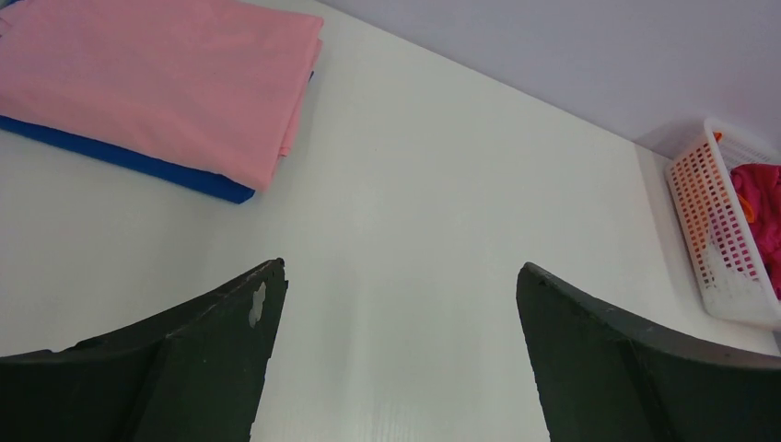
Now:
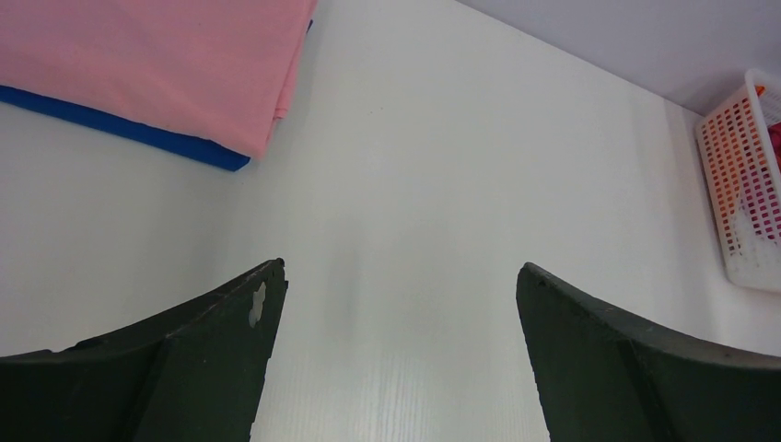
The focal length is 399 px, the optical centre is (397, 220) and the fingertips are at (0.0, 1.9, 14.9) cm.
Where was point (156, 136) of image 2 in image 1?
[169, 171]
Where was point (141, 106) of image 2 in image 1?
[158, 143]
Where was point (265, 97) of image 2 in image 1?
[272, 135]
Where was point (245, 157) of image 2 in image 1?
[250, 190]
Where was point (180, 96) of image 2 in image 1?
[194, 134]
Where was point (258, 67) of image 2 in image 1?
[265, 111]
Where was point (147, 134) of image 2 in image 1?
[161, 169]
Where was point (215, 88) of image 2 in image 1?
[226, 128]
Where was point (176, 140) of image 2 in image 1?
[187, 174]
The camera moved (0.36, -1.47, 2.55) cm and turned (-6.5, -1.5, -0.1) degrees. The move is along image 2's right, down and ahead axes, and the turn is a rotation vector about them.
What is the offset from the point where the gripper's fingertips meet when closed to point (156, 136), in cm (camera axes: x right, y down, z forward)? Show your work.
Same point in image 1: (169, 171)
Lens distortion: small
With the camera's turn undone = (169, 171) rotated by (6.5, 1.5, 0.1) degrees = (178, 125)
Shift in x = 178 - 156 = 22 px
Pixels from centre = 178 - 397 = -219 px
Depth = (focal length · move right - pixels from centre · move ahead) / shift = (399 · 0.36 - (-219) · 2.55) / 22 = (143.64 - (-558.45)) / 22 = 702.09 / 22 = 31.9 cm
Right of the camera ≈ -19.5 cm
Down from the camera ≈ -6.8 cm
From the fingertips = (right, down, depth) - fingertips = (-19.5, -6.8, 31.9) - (0.0, 1.9, 14.9) = (-19.5, -8.7, 17.0) cm
Is that point where the fingertips would close? no
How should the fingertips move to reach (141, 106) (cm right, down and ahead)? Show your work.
Same point in image 1: (158, 143)
Lens distortion: small
With the camera's turn undone = (158, 143) rotated by (6.5, 1.5, 0.1) degrees = (166, 96)
Shift in x = 166 - 141 = 25 px
Pixels from centre = 166 - 397 = -231 px
Depth = (focal length · move right - pixels from centre · move ahead) / shift = (399 · 0.36 - (-231) · 2.55) / 25 = (143.64 - (-589.05)) / 25 = 732.69 / 25 = 29.3 cm
Right of the camera ≈ -19.0 cm
Down from the camera ≈ -8.5 cm
From the fingertips = (right, down, depth) - fingertips = (-19.0, -8.5, 29.3) - (0.0, 1.9, 14.9) = (-19.0, -10.4, 14.4) cm
Is that point where the fingertips would close? no
